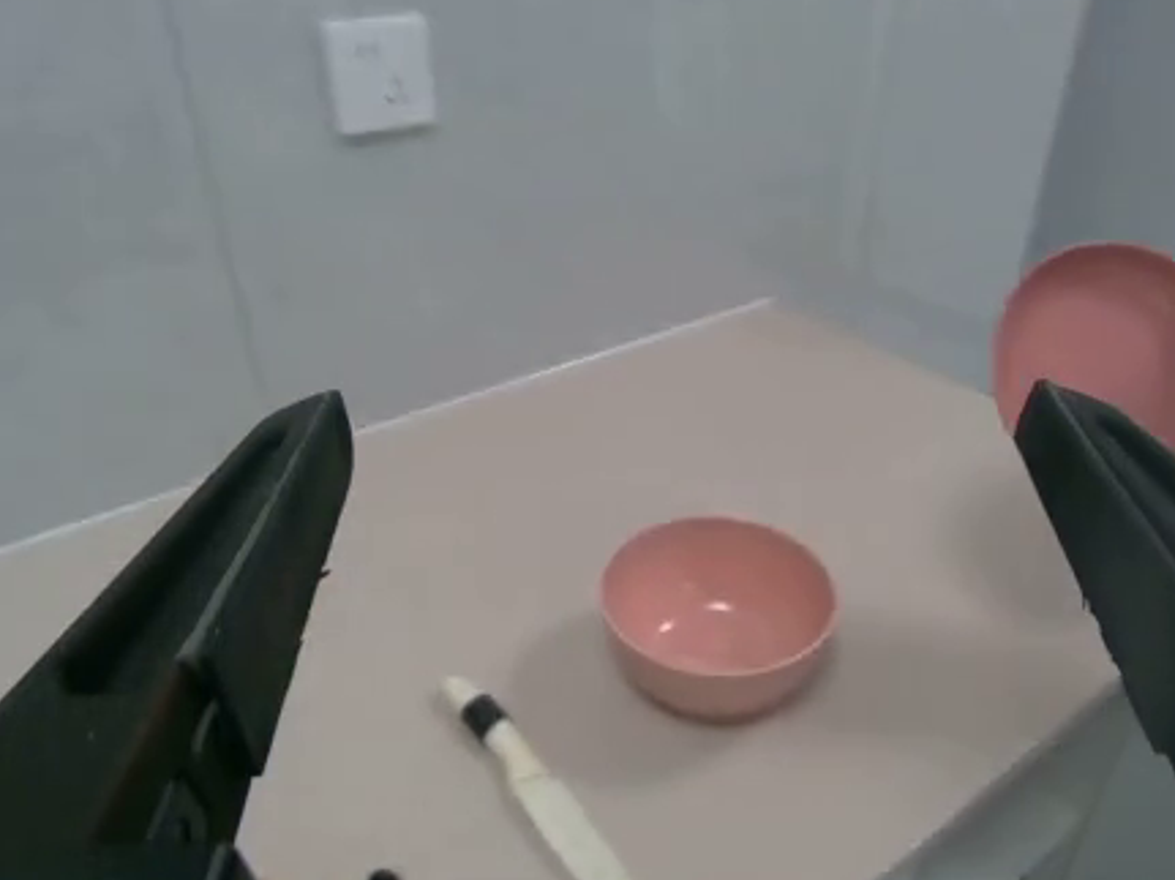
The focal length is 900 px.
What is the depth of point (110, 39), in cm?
61.0
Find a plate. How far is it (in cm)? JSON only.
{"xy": [1119, 352], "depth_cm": 55.7}
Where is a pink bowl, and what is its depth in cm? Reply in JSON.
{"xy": [715, 611], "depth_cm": 62.6}
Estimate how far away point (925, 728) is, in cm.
55.9
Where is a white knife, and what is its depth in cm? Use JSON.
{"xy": [532, 791], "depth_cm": 50.1}
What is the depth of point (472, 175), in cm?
82.5
